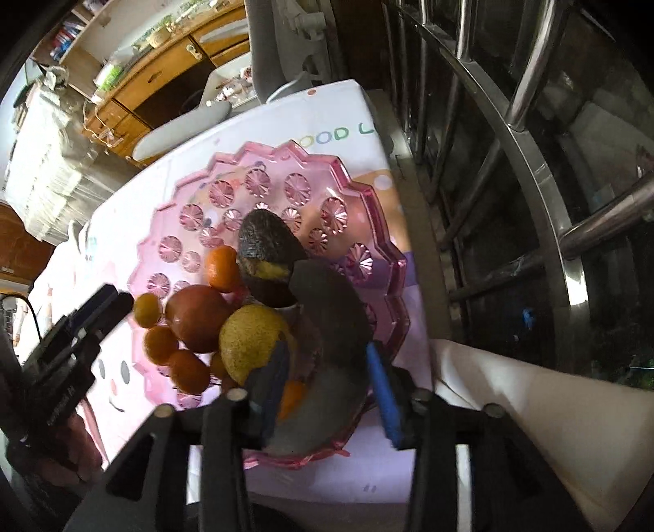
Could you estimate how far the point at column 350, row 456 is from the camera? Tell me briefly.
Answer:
About 19.6 cm.
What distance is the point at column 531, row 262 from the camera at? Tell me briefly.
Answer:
Maybe 17.6 cm.
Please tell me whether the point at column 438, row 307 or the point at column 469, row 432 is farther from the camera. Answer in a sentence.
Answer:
That's the point at column 438, row 307.
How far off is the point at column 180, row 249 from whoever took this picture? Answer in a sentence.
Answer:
That's 23.6 cm.
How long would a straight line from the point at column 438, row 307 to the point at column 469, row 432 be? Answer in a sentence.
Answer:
I get 51.7 cm.
